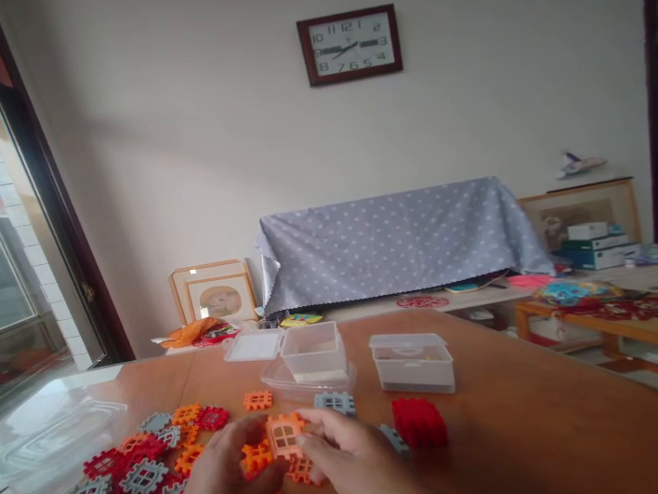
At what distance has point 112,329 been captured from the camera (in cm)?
135.5

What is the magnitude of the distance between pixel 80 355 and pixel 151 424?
1.48 metres

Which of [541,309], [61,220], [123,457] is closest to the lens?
[123,457]

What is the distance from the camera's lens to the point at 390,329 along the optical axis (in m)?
0.87

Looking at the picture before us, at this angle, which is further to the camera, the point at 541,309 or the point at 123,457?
the point at 541,309

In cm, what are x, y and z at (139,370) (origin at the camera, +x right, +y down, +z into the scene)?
(-54.0, 47.5, 71.2)

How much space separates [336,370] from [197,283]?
54.33 inches

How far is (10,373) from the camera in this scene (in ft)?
4.14

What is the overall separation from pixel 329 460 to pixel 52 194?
5.673 feet

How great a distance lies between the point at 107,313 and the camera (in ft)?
4.44

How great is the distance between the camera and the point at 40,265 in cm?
124.5

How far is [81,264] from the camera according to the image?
49.18 inches

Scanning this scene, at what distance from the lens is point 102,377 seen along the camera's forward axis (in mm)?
688

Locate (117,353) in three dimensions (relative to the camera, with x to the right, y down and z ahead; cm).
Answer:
(-116.0, 79.0, 134.6)

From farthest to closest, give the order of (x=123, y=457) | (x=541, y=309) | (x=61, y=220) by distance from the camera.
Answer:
(x=541, y=309), (x=61, y=220), (x=123, y=457)

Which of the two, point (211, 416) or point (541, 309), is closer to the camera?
point (211, 416)

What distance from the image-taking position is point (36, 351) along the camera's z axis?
4.545 ft

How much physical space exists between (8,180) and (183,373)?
160.4 cm

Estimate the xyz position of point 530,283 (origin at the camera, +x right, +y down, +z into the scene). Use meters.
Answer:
(0.967, 0.259, 1.832)

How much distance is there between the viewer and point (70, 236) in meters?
1.22

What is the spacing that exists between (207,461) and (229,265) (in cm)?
150.3

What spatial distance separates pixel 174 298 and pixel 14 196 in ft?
3.63
